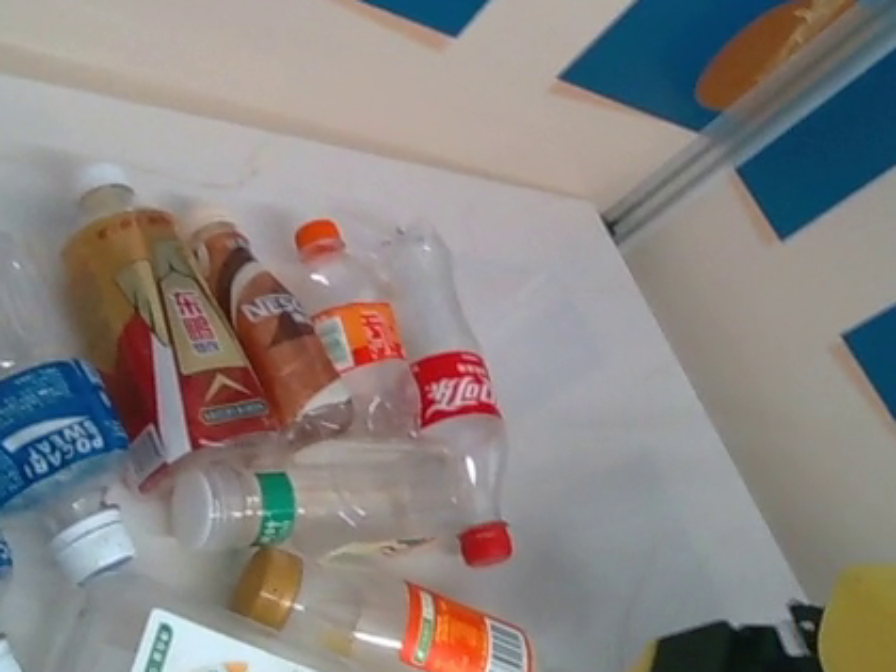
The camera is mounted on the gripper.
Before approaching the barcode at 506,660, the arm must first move 5.5 cm right and 27.1 cm down.
